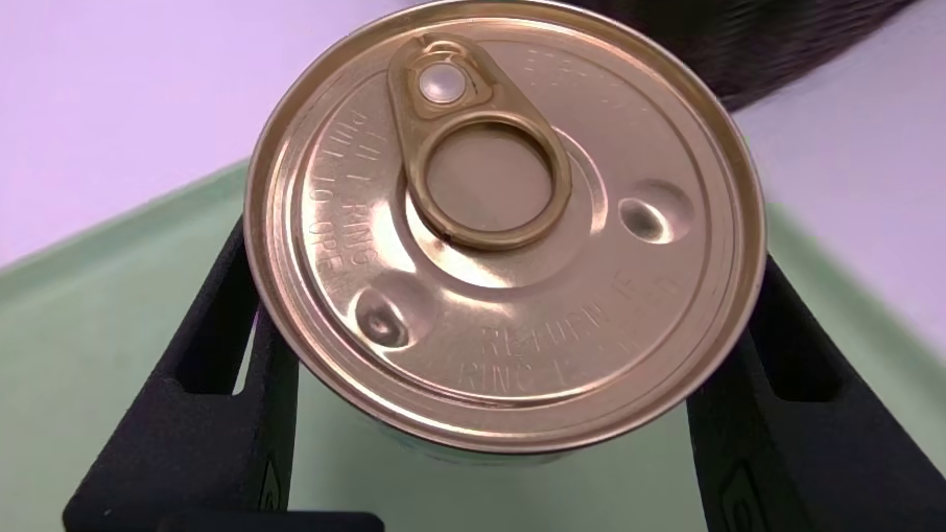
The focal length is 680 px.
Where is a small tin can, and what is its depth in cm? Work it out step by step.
Location: (505, 202)
Edges: (244, 225), (764, 225)
Size in pixels = 764 - 244 = 520 px
Real size ~ 6.8 cm
Depth = focal length * real size / size in pixels = 680 * 6.8 / 520 = 8.9 cm
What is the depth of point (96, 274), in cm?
22.2
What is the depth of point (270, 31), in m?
0.290
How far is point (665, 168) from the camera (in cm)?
9.1
